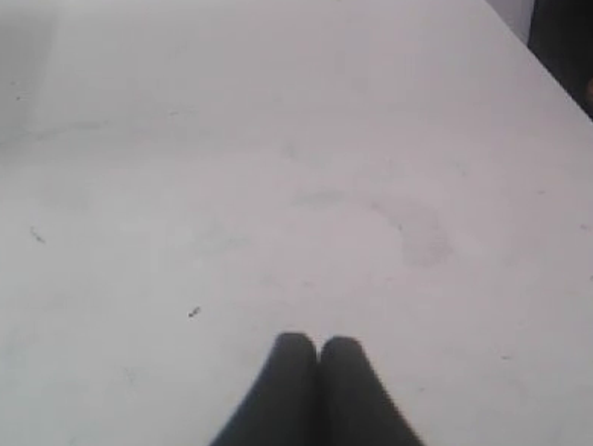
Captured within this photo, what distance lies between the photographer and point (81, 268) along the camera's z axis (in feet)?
1.22

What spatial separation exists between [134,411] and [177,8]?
1.389 feet

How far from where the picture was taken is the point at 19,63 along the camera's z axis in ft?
1.82

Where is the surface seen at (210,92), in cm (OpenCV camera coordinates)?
(-5.9, -9.0, 51.7)

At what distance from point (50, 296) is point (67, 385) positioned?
58 millimetres

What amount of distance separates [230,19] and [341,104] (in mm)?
171

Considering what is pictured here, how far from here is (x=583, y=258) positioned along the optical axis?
1.233 feet

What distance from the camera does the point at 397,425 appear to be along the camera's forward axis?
0.09m

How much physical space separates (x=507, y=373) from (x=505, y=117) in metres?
0.22

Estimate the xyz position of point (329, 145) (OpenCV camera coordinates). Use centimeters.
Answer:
(2.0, -4.8, 46.2)

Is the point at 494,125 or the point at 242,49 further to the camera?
the point at 242,49

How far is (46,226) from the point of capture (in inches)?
15.72

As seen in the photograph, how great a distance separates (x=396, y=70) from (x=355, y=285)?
0.770ft

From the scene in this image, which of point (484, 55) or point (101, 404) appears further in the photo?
point (484, 55)

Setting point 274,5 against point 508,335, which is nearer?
point 508,335

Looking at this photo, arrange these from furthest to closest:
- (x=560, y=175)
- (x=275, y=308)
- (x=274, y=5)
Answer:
(x=274, y=5) → (x=560, y=175) → (x=275, y=308)

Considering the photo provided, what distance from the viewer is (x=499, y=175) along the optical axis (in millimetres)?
434

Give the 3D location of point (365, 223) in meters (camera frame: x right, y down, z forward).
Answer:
(0.037, 0.000, 0.400)

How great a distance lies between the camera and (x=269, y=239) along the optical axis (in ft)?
1.28

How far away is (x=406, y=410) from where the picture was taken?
0.30 m

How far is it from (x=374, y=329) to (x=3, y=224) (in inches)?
8.03

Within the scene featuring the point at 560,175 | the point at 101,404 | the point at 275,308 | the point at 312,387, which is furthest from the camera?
the point at 560,175

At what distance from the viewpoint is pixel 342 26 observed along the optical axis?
1.985ft
